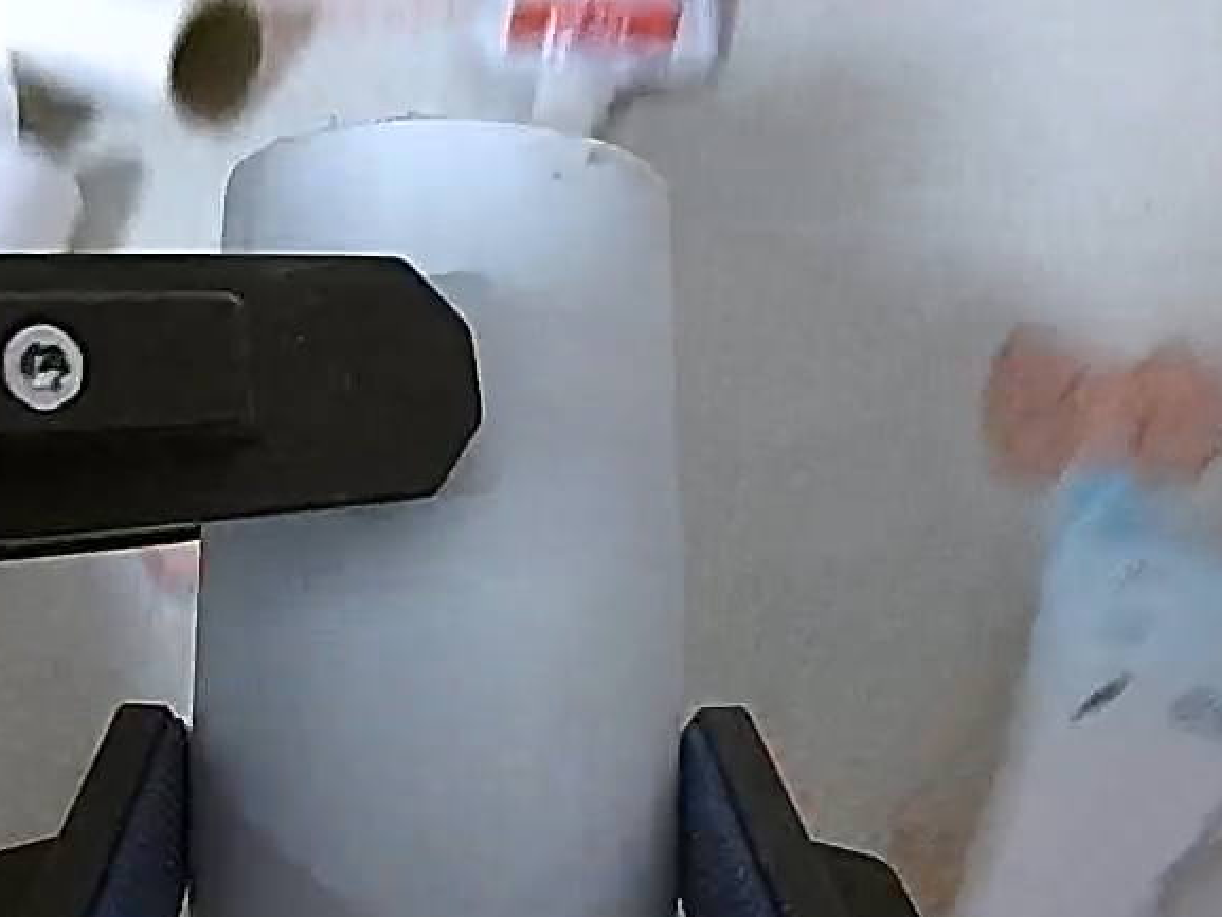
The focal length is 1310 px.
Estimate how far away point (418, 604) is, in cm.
10.0
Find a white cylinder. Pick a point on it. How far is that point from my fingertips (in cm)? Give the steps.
Where the fingertips would meet: at (436, 743), depth ≈ 12.9 cm
White cylinder: at (441, 702), depth ≈ 9.9 cm
Ahead = object depth − fingertip depth = 9.9 − 12.9 = -3.0 cm
Right of the fingertips ≈ 0.0 cm
Down from the fingertips ≈ -1.2 cm
Straight-line distance = √(ahead² + right² + down²) = √((-3.0)² + 0.0² + (-1.2)²) = 3.2 cm
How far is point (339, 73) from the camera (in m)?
0.351
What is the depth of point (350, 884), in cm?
9.7
